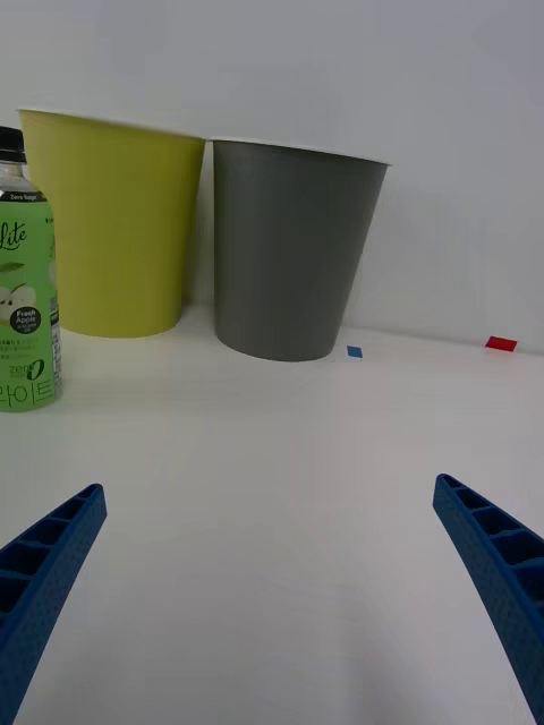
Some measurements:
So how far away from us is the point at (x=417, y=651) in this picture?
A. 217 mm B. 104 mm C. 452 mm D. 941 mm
A
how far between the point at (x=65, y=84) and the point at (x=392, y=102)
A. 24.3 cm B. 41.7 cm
B
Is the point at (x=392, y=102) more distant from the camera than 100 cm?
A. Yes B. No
B
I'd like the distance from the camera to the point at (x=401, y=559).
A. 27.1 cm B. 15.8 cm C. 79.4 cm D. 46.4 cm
A
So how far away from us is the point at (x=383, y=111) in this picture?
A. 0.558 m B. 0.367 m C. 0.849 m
A
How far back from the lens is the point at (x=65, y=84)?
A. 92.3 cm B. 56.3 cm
B
